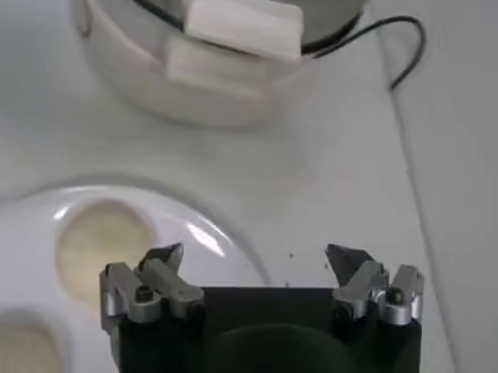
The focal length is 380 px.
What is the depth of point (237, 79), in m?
0.369
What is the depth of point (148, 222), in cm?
35.7
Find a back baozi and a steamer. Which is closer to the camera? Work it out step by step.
Back baozi: at (102, 248), depth ≈ 34.4 cm
Steamer: at (131, 54), depth ≈ 37.9 cm
Depths: 34.4 < 37.9
Closer: back baozi
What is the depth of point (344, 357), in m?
0.120
